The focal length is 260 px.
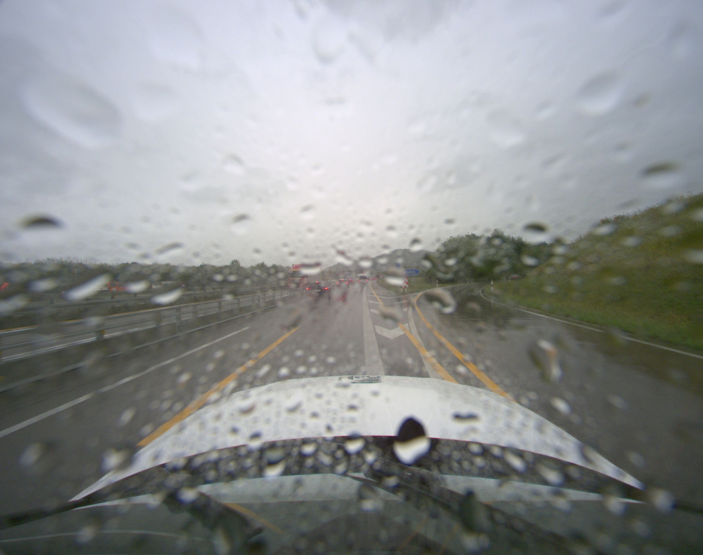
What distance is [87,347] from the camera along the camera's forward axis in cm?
503

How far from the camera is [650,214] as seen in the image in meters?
17.4

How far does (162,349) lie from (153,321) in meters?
0.74

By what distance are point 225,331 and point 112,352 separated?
171 inches

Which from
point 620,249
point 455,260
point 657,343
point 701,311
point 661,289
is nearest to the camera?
point 657,343

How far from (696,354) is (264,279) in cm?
1406

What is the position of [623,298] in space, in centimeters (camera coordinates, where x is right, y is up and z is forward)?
(1168, -98, 1150)

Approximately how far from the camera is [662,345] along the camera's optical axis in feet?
20.5

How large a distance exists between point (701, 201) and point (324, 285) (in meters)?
22.7

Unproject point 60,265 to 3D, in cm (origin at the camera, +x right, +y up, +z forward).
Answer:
(-4708, 167, 4187)

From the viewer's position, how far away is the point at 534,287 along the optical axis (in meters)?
22.8

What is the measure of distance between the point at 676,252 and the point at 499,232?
7070 cm

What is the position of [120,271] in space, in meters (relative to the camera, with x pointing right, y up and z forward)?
(-42.37, 0.82, 47.25)

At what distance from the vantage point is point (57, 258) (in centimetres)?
4209

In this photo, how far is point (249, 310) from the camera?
11428 mm

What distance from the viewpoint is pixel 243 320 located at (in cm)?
1143

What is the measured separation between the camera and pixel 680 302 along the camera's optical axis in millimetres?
9118

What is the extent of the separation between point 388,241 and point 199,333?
1207 inches

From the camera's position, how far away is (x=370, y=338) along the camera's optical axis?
6.58 meters

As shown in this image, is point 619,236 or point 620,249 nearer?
point 620,249

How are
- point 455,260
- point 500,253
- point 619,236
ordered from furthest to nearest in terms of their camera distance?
point 500,253 → point 455,260 → point 619,236

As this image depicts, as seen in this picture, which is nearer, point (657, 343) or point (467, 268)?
point (657, 343)

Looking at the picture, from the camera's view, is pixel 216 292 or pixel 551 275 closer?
pixel 216 292
